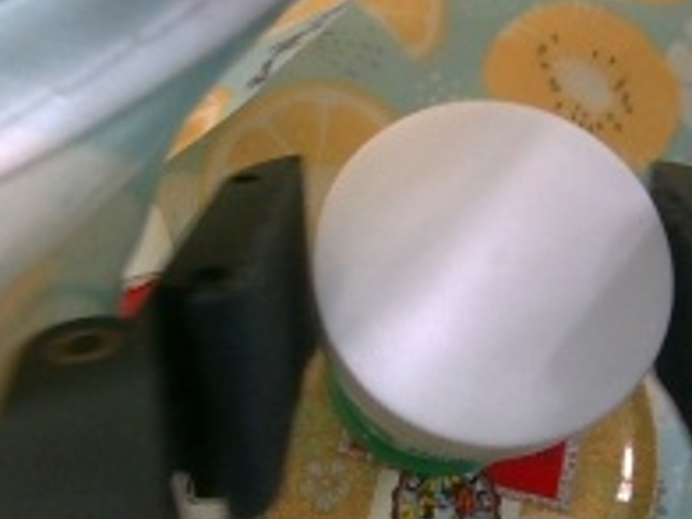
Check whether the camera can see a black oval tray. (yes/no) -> No
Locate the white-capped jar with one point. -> (488, 284)
